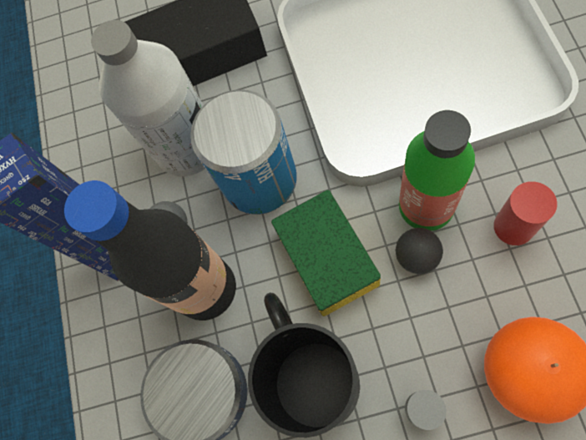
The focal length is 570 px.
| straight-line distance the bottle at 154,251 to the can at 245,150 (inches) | 4.8 |
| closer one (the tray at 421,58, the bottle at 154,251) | bottle |
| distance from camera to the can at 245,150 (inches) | 17.5 |
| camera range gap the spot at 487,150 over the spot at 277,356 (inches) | 3.1 |
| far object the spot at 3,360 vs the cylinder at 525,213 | spot at 3,360 |
